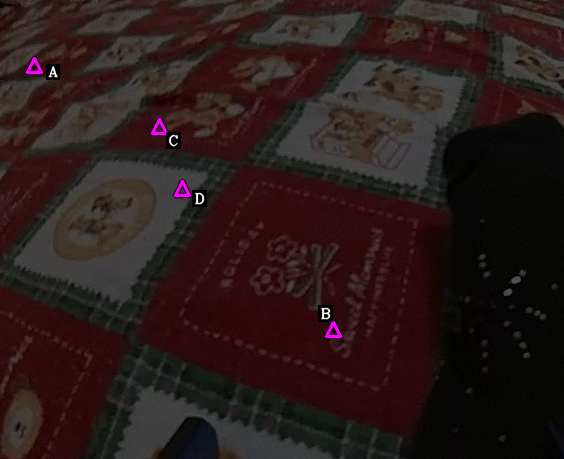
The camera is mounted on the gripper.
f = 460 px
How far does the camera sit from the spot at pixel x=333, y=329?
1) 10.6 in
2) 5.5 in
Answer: 2
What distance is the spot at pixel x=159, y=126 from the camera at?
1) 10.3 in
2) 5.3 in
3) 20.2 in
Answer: 1
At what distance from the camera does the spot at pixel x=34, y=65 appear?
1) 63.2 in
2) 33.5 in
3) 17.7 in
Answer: 3
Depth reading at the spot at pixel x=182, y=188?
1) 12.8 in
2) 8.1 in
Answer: 2
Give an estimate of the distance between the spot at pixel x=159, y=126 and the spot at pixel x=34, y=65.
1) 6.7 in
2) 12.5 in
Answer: 2
